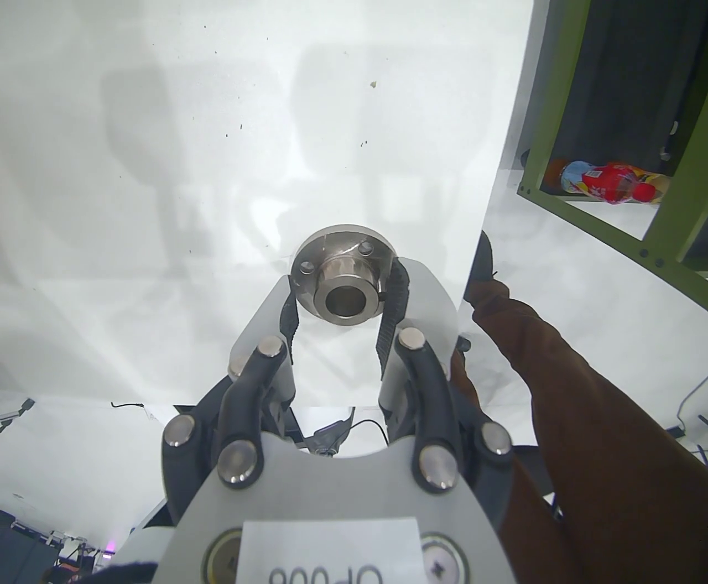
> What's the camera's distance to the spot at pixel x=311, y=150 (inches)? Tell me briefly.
Depth: 4 inches.
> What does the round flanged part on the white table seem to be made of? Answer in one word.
Metal
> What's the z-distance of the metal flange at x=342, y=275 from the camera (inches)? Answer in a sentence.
It's roughly 4 inches from the lens.
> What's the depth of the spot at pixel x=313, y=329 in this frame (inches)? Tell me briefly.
Maybe 6 inches.
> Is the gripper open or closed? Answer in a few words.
It is open
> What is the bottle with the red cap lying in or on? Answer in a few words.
A green-framed structure
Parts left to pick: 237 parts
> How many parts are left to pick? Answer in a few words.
237 parts
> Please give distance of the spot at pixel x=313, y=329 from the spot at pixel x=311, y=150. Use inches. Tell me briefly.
approx 4 inches
